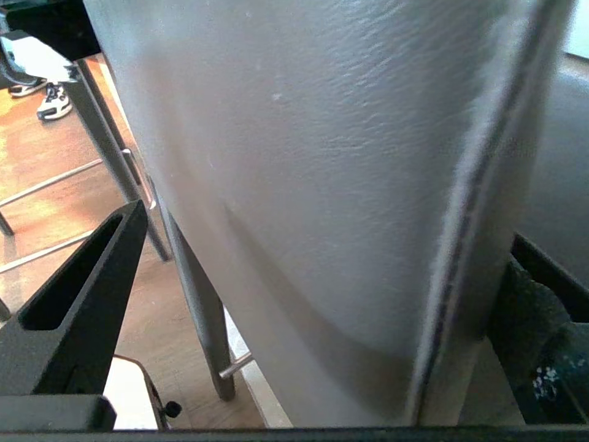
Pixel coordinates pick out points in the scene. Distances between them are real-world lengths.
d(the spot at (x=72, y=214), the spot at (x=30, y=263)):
7.5 in
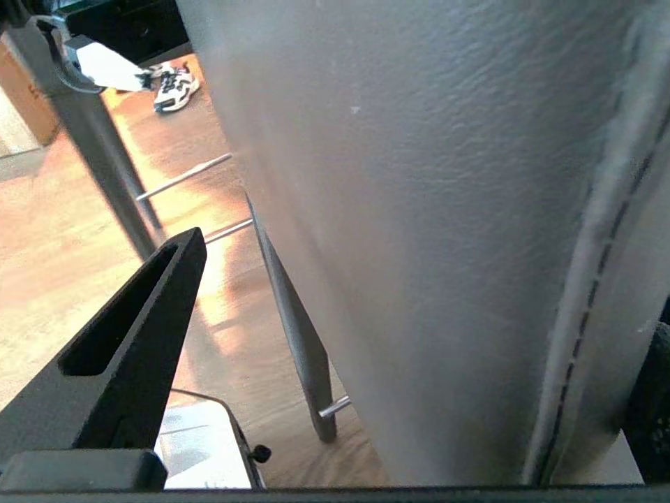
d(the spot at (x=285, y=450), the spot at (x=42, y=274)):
37.4 in
